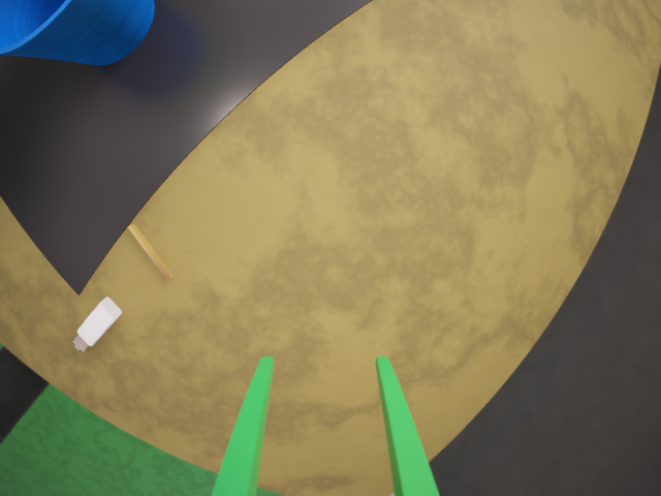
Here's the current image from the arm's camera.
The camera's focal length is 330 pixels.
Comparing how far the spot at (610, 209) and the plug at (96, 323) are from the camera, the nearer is the plug at (96, 323).
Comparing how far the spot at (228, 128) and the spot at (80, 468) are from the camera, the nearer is the spot at (228, 128).
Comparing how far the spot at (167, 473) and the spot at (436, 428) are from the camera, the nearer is the spot at (436, 428).
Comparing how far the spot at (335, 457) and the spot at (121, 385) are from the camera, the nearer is the spot at (121, 385).
